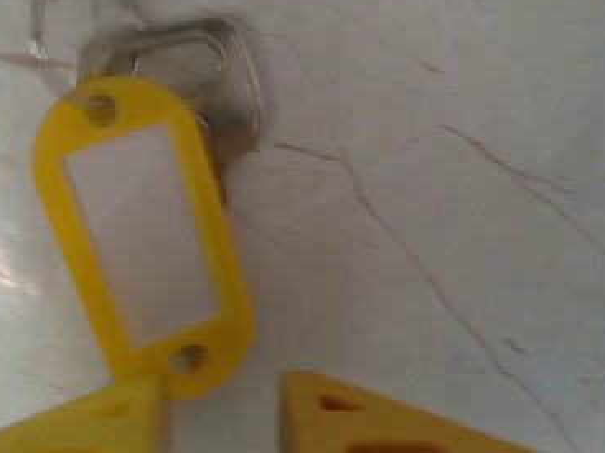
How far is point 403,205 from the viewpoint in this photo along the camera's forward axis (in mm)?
97

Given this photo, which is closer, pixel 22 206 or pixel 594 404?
pixel 22 206

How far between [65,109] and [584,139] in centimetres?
7.3

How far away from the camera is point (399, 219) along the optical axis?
9.8 cm

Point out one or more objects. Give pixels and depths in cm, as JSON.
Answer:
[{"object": "small yellow-tagged key", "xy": [229, 89], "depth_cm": 8.7}]

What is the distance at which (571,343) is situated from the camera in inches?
4.38

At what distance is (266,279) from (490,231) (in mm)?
34

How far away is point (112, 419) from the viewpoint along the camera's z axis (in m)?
0.08

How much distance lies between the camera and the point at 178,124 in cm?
7.8

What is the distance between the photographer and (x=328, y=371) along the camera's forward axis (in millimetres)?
106

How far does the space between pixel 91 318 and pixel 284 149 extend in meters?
0.04

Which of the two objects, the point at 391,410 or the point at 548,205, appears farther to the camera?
the point at 548,205

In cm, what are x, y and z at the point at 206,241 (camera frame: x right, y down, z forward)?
(-1.3, 0.2, 8.5)

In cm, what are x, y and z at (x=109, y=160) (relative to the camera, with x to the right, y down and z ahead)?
(-2.5, -0.8, 8.0)

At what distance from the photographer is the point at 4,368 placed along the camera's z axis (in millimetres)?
96

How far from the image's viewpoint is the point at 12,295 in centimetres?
9.2

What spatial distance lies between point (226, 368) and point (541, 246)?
0.05 meters
